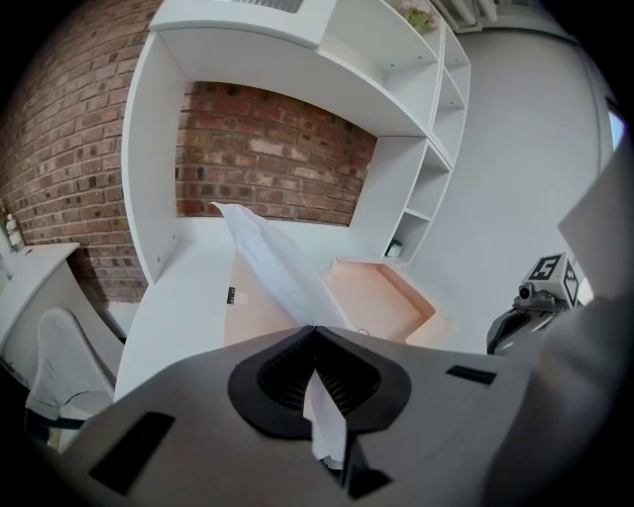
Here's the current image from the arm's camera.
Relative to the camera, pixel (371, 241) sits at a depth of 57.9 centimetres.
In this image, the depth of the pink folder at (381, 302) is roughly 39.5 centimetres.
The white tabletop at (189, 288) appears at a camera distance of 27.4 centimetres.
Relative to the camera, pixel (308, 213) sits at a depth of 66.1 centimetres.
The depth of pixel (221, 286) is 30.9 centimetres.
